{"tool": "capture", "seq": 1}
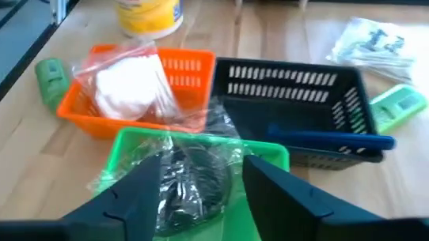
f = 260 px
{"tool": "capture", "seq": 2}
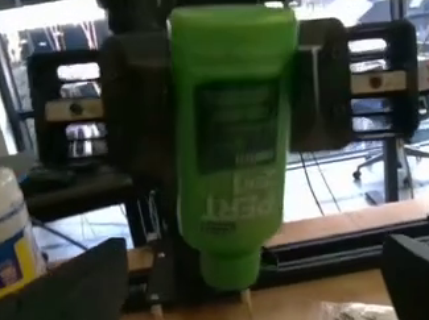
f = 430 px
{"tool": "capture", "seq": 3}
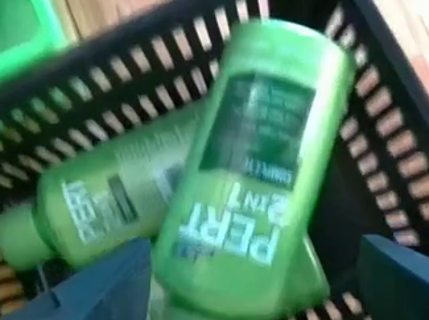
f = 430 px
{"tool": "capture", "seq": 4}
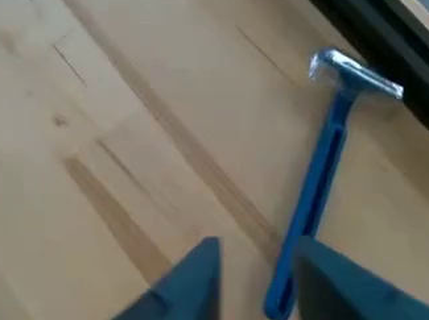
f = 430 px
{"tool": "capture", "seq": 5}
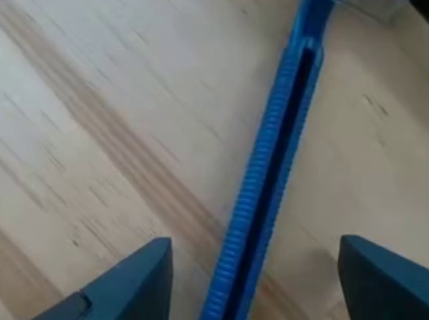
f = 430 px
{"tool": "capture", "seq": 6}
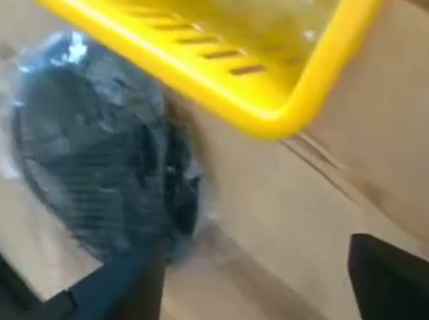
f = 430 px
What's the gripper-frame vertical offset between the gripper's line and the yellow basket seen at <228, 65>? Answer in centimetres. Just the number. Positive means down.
-4.6
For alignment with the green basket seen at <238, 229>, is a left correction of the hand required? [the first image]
no
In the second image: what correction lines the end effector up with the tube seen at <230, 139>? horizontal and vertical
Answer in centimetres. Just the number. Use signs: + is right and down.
(-0.8, -2.1)
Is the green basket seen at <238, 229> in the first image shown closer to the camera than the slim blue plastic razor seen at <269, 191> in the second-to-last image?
no
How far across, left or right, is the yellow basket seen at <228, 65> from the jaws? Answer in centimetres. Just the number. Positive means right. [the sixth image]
-0.9
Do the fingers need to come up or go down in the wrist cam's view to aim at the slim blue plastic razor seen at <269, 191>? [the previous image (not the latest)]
up
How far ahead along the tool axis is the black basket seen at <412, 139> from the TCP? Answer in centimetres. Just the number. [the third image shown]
1.6
